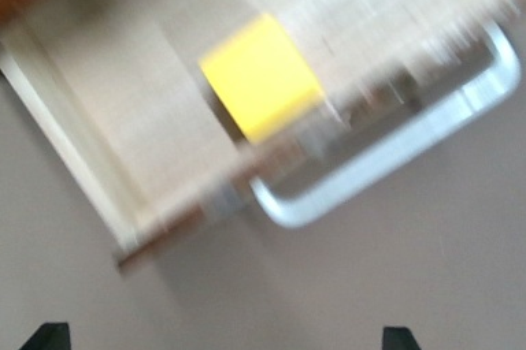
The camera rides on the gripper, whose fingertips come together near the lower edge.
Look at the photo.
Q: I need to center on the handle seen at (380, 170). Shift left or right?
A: To grasp the handle seen at (380, 170), the jaws have to slide right.
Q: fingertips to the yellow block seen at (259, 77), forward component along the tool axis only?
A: The remaining forward travel before the fingers are even with the yellow block seen at (259, 77) is 13.2 centimeters.
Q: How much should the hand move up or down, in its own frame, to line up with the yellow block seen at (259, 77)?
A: The TCP, moving up or down in the gripper's own frame to center on the yellow block seen at (259, 77), needs to go 8.3 centimeters up.
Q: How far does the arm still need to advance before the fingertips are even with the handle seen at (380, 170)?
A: The gripper's remaining advance to be level with the handle seen at (380, 170) is 14.1 centimeters.
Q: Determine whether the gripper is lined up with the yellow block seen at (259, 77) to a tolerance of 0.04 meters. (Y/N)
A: N.
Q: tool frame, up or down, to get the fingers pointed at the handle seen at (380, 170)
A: In gripper coordinates, pointing straight at the handle seen at (380, 170) requires the gripper to move up.
